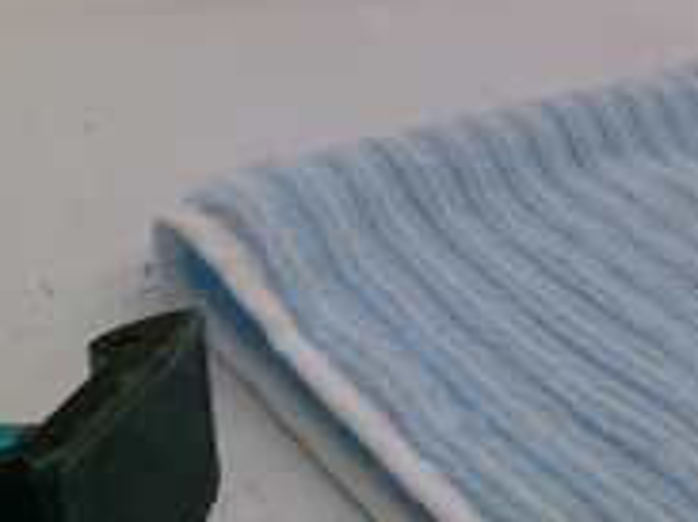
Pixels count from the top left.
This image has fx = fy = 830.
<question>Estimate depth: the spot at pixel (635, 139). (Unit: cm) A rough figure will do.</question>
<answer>That's 30 cm.</answer>
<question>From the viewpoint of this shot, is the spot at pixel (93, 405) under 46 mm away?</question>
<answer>No</answer>
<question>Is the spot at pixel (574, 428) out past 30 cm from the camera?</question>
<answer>No</answer>
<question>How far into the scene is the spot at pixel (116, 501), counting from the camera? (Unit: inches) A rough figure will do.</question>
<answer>Around 3 in.</answer>
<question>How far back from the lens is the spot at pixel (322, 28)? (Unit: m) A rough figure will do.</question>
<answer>It's about 0.34 m away.</answer>
